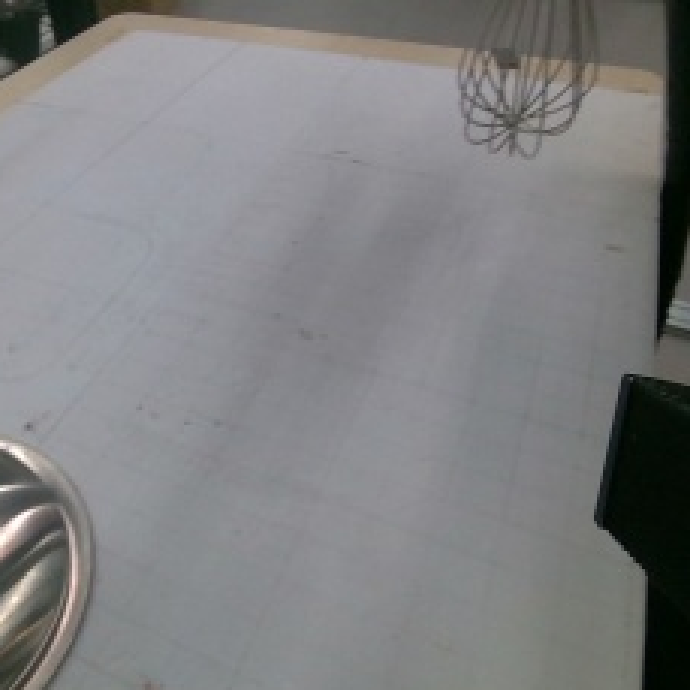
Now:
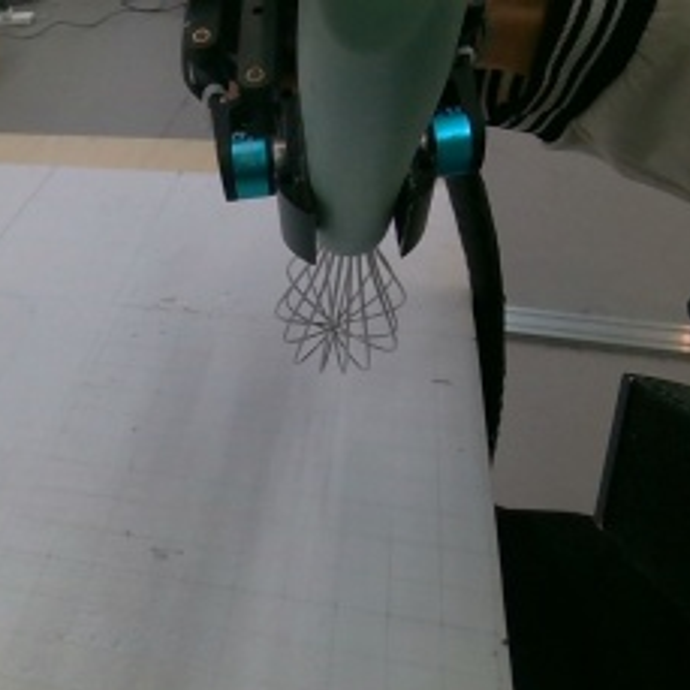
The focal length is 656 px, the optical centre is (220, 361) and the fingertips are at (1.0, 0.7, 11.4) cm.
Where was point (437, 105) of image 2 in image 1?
out of view
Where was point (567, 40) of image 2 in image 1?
out of view
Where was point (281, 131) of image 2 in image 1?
out of view
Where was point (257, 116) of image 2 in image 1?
out of view
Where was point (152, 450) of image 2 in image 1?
[309, 259]
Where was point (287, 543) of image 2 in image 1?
[432, 347]
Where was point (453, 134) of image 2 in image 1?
out of view
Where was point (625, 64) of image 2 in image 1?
out of view
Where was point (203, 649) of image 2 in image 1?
[337, 409]
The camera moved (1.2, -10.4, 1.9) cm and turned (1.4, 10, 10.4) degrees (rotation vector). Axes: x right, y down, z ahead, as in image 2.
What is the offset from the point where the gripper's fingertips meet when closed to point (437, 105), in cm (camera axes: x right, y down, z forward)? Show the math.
Same point in image 1: out of view, so can't triangulate
Depth by eye ≈ 11.1 cm
Right of the camera = (x − centre x) × depth ÷ focal length = (437 − 220) × 11.1 ÷ 656 = 3.7 cm
Down from the camera = (y − centre y) × depth ÷ focal length = (105 − 361) × 11.1 ÷ 656 = -4.3 cm
From the fingertips = (right, down, depth) − fingertips = (3.7, -4.3, 11.1) − (1.0, 0.7, 11.4) = (2.7, -5.0, -0.3) cm
Between the fingers? no
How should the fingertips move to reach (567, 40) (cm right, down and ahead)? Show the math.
Same point in image 1: out of view, so can't triangulate
Depth by eye ≈ 27.0 cm
Right of the camera ≈ 14.5 cm
Down from the camera ≈ -13.4 cm
From the fingertips = (right, down, depth) − fingertips = (14.5, -13.4, 27.0) − (1.0, 0.7, 11.4) = (13.5, -14.1, 15.6) cm
Between the fingers? no
